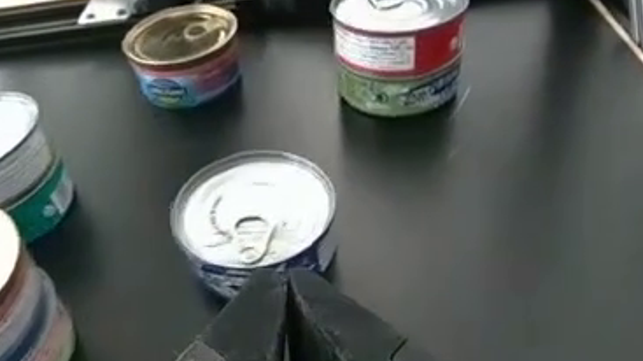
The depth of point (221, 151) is 38.2 cm.
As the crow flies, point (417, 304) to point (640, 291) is 10.1 cm.
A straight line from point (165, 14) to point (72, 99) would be 10.3 cm long.
